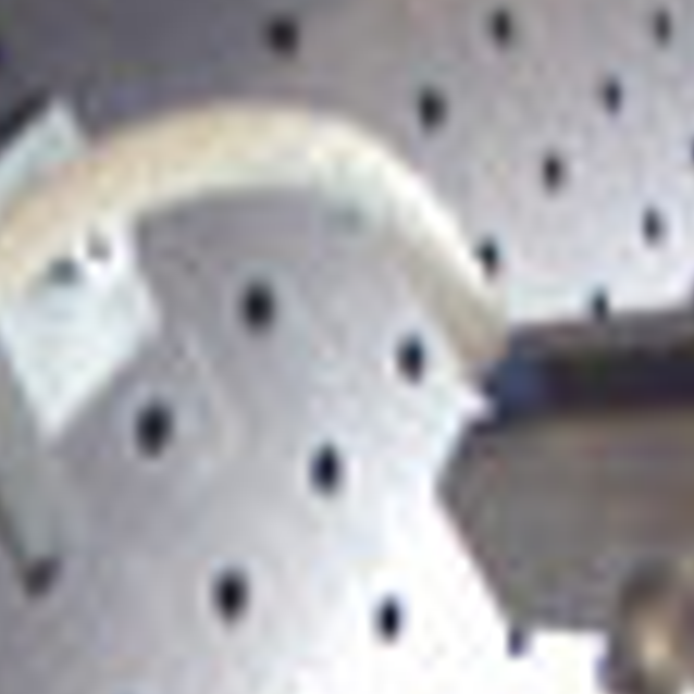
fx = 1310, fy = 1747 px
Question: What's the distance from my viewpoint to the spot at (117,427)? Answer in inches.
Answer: Seen from the camera, the spot at (117,427) lies at a depth of 7in.

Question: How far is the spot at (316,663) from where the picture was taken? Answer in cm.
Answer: From the viewpoint of this photo, the spot at (316,663) is 21cm away.

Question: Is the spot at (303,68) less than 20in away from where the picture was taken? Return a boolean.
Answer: true

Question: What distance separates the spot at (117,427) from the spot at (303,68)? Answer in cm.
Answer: Measured point to point, the spot at (117,427) and the spot at (303,68) are 6cm apart.

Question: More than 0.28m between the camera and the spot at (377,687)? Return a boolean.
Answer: false

